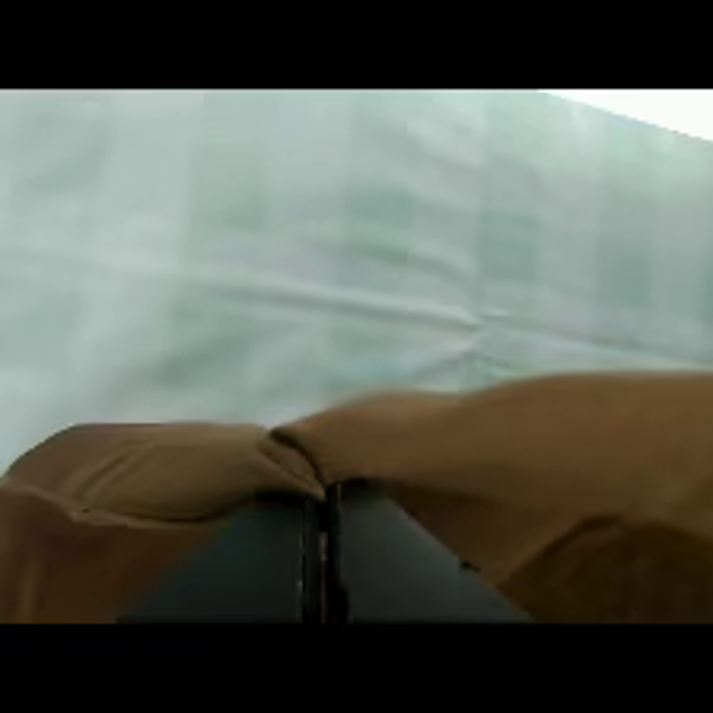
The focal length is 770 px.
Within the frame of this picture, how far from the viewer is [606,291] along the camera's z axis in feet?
1.406

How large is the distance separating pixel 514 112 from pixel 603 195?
0.071 m

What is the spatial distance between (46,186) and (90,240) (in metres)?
0.029

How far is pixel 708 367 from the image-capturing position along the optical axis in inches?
17.65

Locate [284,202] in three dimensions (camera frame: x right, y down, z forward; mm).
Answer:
(-23, -81, 370)

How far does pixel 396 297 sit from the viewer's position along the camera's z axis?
0.385 m

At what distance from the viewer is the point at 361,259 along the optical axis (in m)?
0.380

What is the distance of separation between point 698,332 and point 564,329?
0.093 m

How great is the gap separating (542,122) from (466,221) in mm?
80

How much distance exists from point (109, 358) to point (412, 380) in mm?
146

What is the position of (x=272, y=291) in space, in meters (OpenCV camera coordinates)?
(-0.029, -0.037, 0.363)

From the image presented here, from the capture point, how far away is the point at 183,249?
1.152 ft

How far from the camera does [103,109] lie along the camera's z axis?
0.345m

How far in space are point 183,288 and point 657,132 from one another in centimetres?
30.5

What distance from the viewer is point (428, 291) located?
391 millimetres

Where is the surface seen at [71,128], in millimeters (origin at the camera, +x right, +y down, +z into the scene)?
(-116, -107, 339)

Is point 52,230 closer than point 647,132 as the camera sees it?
Yes

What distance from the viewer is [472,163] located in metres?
0.408

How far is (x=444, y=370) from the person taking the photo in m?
0.390
